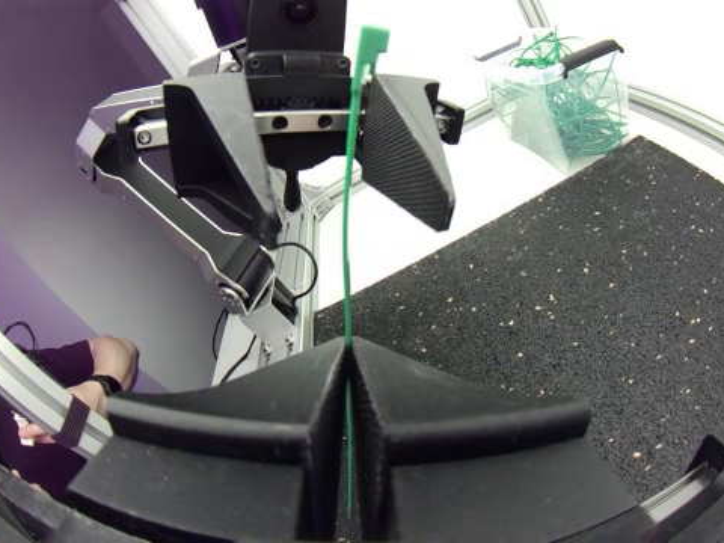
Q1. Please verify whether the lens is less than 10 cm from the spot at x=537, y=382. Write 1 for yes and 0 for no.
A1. 0

